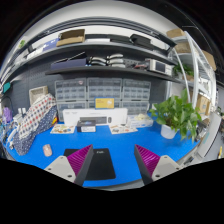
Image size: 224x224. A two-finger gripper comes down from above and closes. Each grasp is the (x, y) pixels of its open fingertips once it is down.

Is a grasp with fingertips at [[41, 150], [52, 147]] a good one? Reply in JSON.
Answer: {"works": true}

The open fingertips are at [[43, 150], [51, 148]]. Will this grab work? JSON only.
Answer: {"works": true}

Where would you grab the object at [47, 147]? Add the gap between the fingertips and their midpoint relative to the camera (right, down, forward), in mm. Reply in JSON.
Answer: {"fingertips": [[43, 152], [52, 149]], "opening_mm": 76, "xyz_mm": [-388, 237, 374]}

